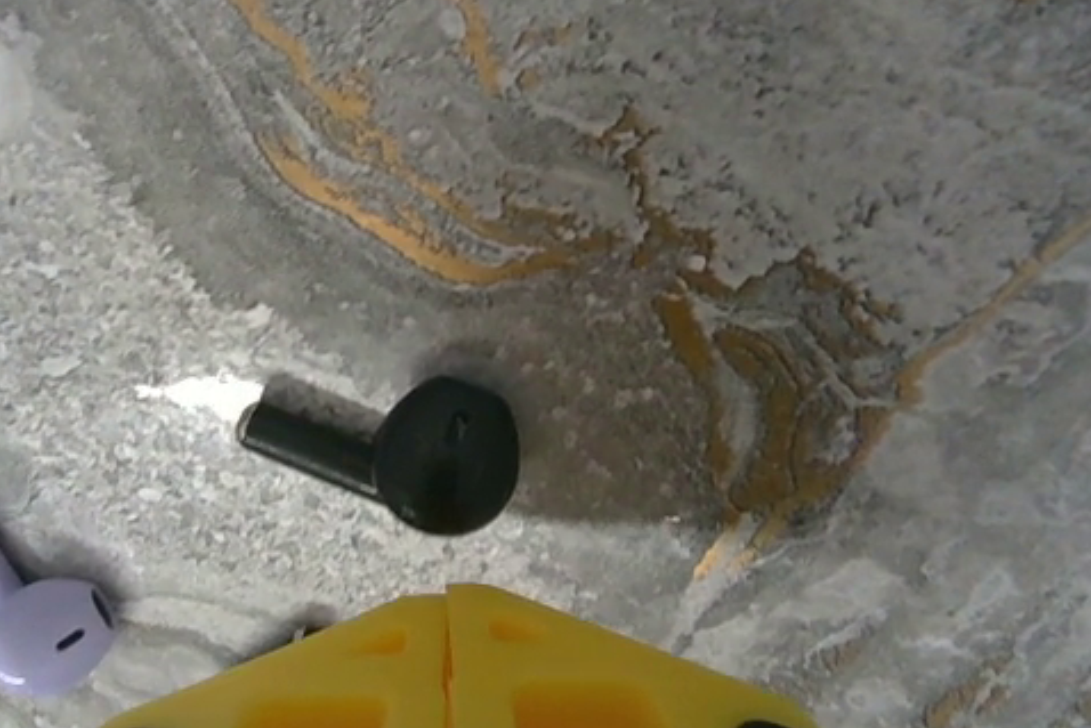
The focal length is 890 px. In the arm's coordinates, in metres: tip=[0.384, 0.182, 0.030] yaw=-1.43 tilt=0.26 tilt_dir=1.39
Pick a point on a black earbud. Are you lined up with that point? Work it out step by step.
Black earbud: at (416, 453)
Where the gripper would land: (476, 542)
Error right in the picture ≈ -0.005 m
Error up in the picture ≈ 0.016 m
Picture right, in the arm's axes = (cos(yaw), sin(yaw)) = (cos(-1.43), sin(-1.43)) = (0.140, -0.990)
Picture up, in the arm's axes = (-sin(yaw), cos(yaw)) = (0.990, 0.140)
Move = error right × picture right + error up × picture up = -0.005 × (0.140, -0.990) + 0.016 × (0.990, 0.140) = (0.015, 0.007) m
New position = tip + move = (0.384, 0.182) + (0.015, 0.007) = (0.399, 0.189) m
Distance to move = √(0.015² + 0.007²) = 0.017 m
Lined up (within 0.02 m)? 0.017 < 0.02, so yes
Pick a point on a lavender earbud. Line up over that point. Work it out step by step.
Lavender earbud: at (35, 624)
Where the gripper would land: (476, 542)
Error right in the picture ≈ -0.059 m
Error up in the picture ≈ -0.017 m
Picture right, in the arm's axes = (cos(yaw), sin(yaw)) = (cos(-1.43), sin(-1.43)) = (0.140, -0.990)
Picture up, in the arm's axes = (-sin(yaw), cos(yaw)) = (0.990, 0.140)
Move = error right × picture right + error up × picture up = -0.059 × (0.140, -0.990) + (-0.017) × (0.990, 0.140) = (-0.025, 0.056) m
New position = tip + move = (0.384, 0.182) + (-0.025, 0.056) = (0.359, 0.238) m
Distance to move = √((-0.025)² + 0.056²) = 0.061 m
Already lined up (within 0.02 m)? 0.061 ≥ 0.02, so no
